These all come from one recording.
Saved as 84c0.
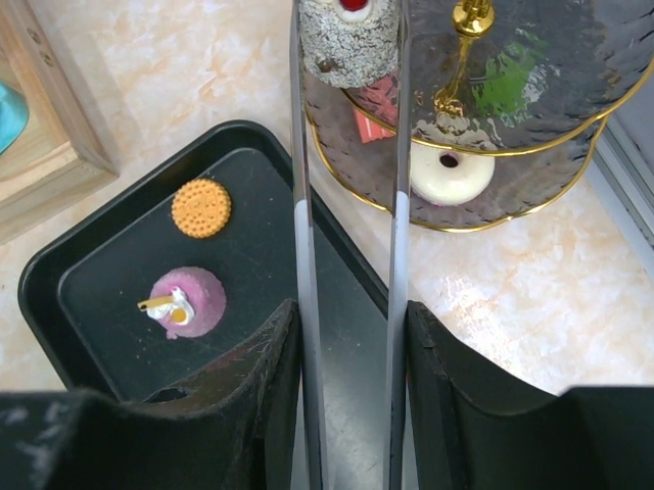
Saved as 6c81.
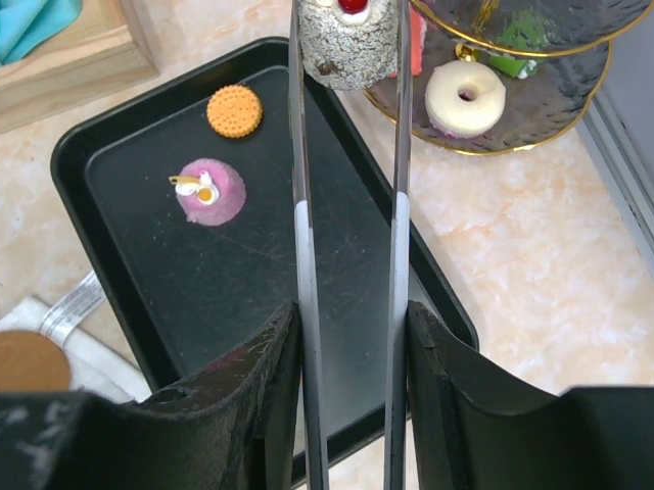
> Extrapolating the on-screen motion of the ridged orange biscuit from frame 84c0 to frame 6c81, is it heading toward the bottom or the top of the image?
The top.
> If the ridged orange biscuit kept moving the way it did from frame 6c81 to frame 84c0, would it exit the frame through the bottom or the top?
The bottom.
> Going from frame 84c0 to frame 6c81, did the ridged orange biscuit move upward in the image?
Yes.
